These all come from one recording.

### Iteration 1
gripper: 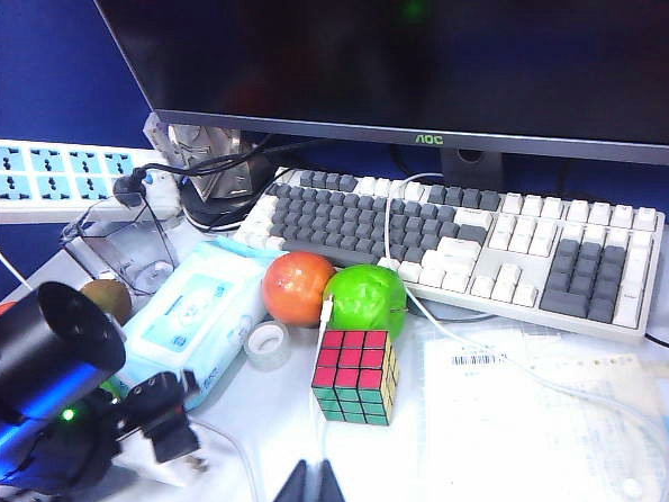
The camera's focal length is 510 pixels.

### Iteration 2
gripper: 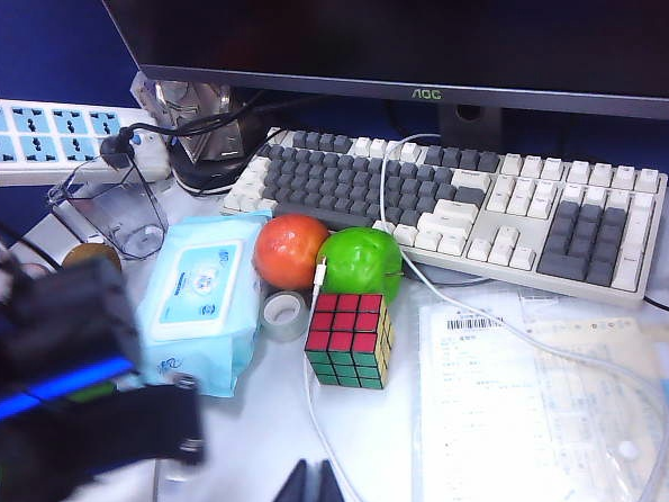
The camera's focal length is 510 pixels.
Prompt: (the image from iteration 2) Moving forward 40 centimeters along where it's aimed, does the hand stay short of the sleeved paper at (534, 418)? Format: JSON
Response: {"value": false}

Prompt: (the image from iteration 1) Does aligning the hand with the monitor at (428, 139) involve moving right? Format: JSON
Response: {"value": true}

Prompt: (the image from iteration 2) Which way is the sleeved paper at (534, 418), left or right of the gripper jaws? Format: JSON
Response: {"value": "right"}

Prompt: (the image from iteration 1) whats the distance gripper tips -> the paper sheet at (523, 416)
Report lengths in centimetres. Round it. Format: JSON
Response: {"value_cm": 35}

